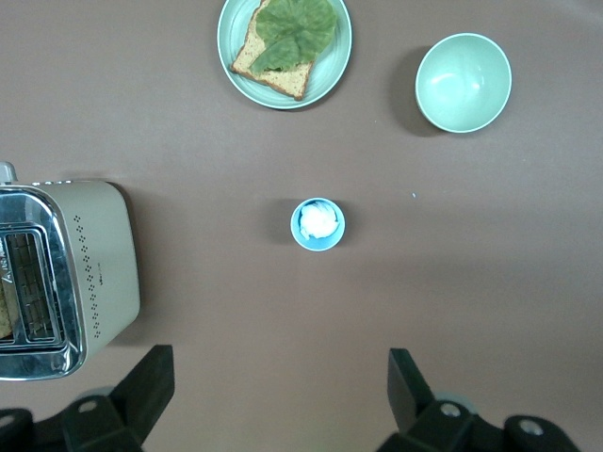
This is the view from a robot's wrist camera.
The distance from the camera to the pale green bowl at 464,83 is 55 centimetres.
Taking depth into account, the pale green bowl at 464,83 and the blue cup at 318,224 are 31 centimetres apart.
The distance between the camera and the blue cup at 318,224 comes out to 58 centimetres.
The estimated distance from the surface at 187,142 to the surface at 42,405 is 57 centimetres.
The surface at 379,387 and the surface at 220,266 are 36 centimetres apart.
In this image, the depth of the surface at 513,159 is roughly 58 centimetres.
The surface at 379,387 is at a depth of 65 centimetres.
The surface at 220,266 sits 62 centimetres from the camera.
